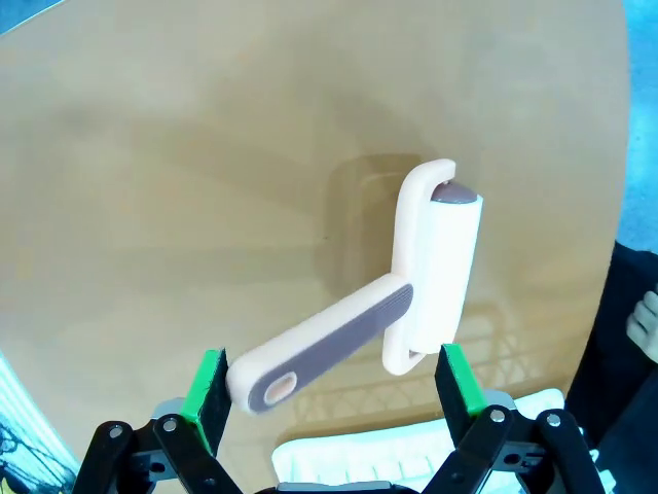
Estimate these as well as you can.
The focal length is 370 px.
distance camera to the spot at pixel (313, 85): 19.5 cm
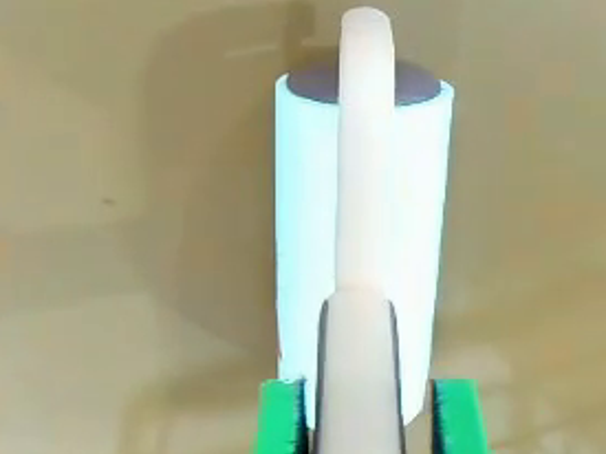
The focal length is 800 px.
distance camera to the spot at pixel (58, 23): 20.0 cm
